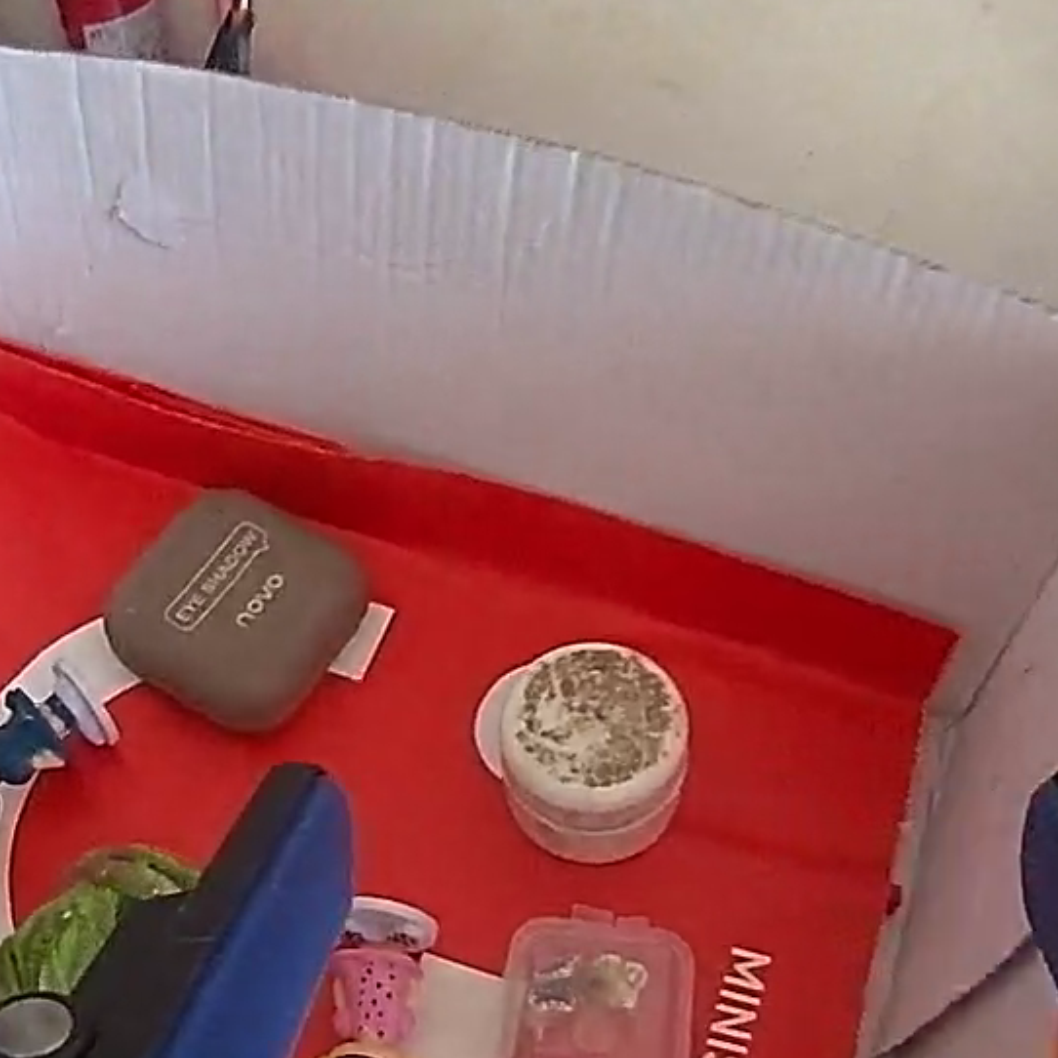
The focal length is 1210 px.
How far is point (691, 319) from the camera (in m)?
0.213
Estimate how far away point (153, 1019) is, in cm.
7.2
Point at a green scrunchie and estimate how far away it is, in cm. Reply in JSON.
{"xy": [65, 918], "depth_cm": 17.1}
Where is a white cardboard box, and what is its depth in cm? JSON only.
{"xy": [492, 203], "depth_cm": 20.9}
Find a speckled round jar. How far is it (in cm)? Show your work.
Pixel: (594, 742)
Edge pixels: (544, 655), (647, 850)
Size in the image = √((647 - 544)² + (850 - 655)²) = 221 px
Physical size ≈ 4.1 cm
Distance from the camera = focal length · physical size / size in the image = 1210 · 4.1 / 221 = 22.4 cm
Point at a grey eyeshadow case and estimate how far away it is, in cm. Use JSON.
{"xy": [239, 615], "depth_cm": 23.0}
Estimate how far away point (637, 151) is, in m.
1.381
